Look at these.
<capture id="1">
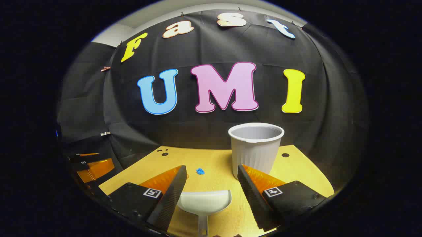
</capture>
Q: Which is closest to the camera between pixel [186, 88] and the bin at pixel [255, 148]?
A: the bin at pixel [255, 148]
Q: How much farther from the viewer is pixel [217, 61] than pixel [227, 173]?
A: 0.094 meters
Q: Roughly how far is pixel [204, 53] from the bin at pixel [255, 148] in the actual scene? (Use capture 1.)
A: 0.662 meters
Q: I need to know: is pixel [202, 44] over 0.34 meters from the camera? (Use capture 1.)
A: yes
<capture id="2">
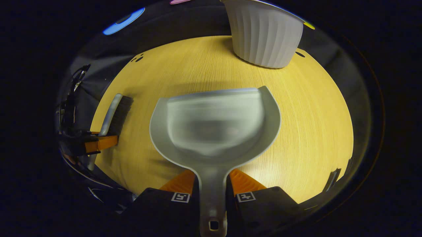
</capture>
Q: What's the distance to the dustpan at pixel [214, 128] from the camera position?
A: 0.161 meters
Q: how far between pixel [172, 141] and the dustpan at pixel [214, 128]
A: 0.071 meters
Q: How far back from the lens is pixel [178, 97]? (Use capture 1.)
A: 0.647 meters
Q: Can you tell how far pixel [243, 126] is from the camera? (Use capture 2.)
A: 0.156 meters
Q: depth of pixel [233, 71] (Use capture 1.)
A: 0.551 meters
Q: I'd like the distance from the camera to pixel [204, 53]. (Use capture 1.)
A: 0.542 meters
